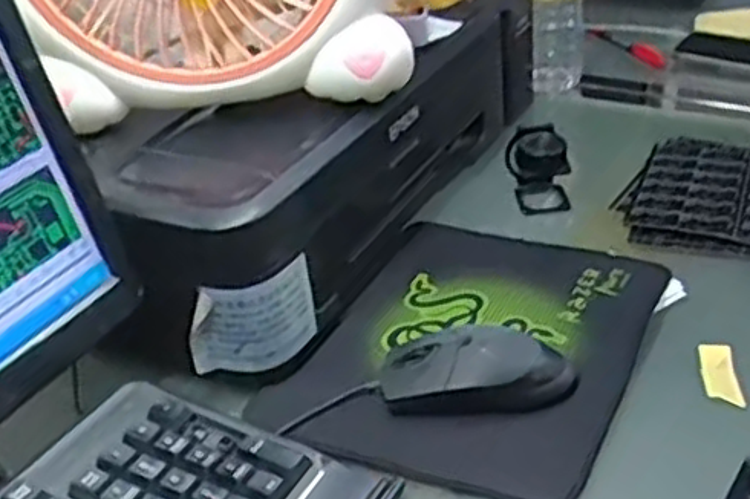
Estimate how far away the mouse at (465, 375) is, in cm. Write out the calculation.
Endpoints: (376, 379), (576, 372)
Physical size ≈ 11.9 cm
Apparent size = √((576 - 376)² + (379 - 372)²) = 200 px
Focal length ≈ 930 px
Depth = focal length · physical size / apparent size = 930 · 11.9 / 200 = 55.3 cm
